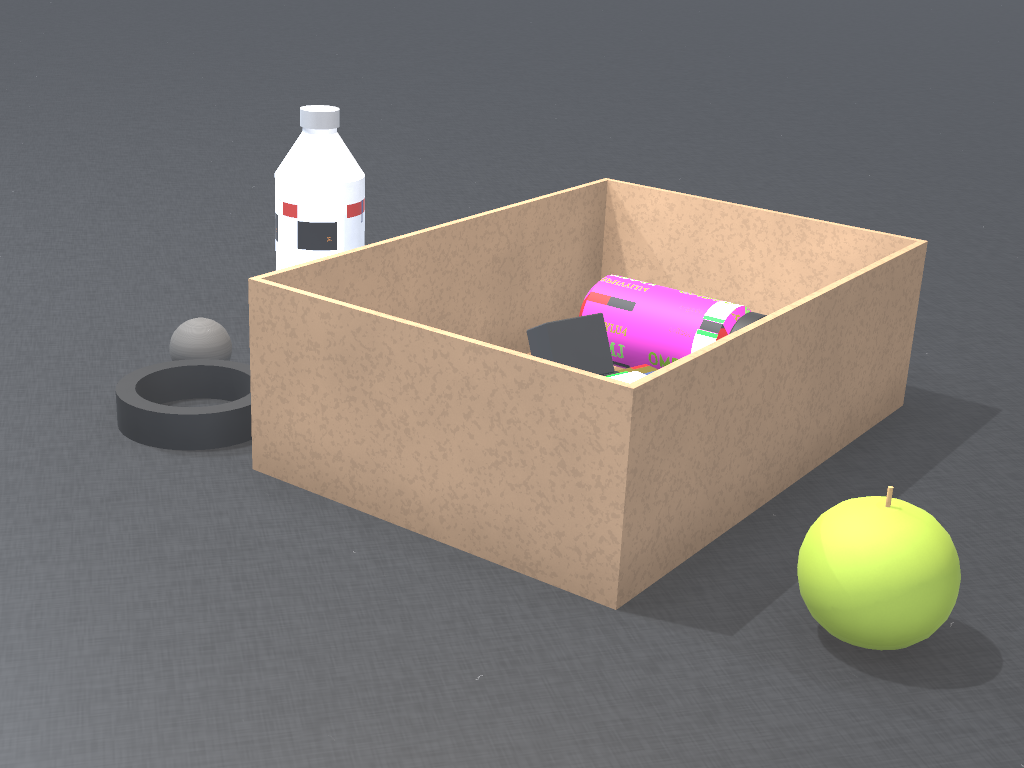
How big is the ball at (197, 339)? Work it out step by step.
Physical size ≈ 4.0 cm
Opposite edges: (171, 339), (230, 339)
Size in the image = 230 − 171 = 59 px
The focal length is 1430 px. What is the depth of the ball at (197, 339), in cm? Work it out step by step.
Depth = focal length × physical size ÷ size in the image = 1430 × 4.0 ÷ 59 = 96.9 cm
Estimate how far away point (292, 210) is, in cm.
108.2
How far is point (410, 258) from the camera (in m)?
0.932
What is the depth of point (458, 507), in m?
0.772
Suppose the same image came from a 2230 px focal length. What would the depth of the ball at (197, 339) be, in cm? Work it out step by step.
Depth = focal length × physical size ÷ size in the image = 2230 × 4.0 ÷ 59 = 151.2 cm
